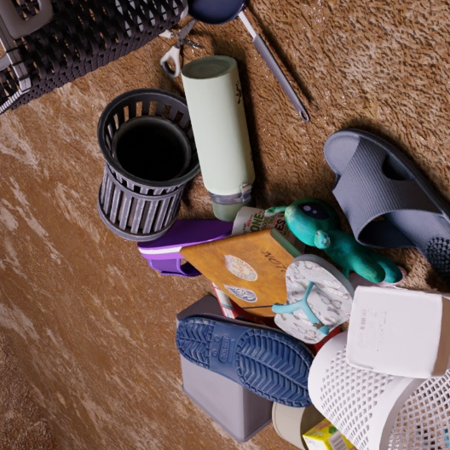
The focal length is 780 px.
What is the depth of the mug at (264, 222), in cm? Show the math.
Edges: (232, 223), (303, 248)
True span across the line of sight ~ 10.7 cm
Span in pixels = sqrt((303 - 232)**2 + (248 - 223)**2) = 75 px
Depth = focal length * true span / span in pixels = 780 * 10.7 / 75 = 111.3 cm
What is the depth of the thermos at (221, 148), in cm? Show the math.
Edges: (200, 57), (234, 219)
True span across the line of sight ~ 23.1 cm
Span in pixels = sqrt((234 - 200)**2 + (219 - 57)**2) = 166 px
Depth = focal length * true span / span in pixels = 780 * 23.1 / 166 = 108.5 cm
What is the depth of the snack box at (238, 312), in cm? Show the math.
Edges: (212, 287), (342, 331)
True span across the line of sight ~ 21.8 cm
Span in pixels = sqrt((342 - 212)**2 + (331 - 287)**2) = 137 px
Depth = focal length * true span / span in pixels = 780 * 21.8 / 137 = 124.1 cm
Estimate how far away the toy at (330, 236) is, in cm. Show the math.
Edges: (291, 203), (394, 282)
True span across the line of sight ~ 16.1 cm
Span in pixels = sqrt((394 - 291)**2 + (282 - 203)**2) = 130 px
Depth = focal length * true span / span in pixels = 780 * 16.1 / 130 = 96.6 cm
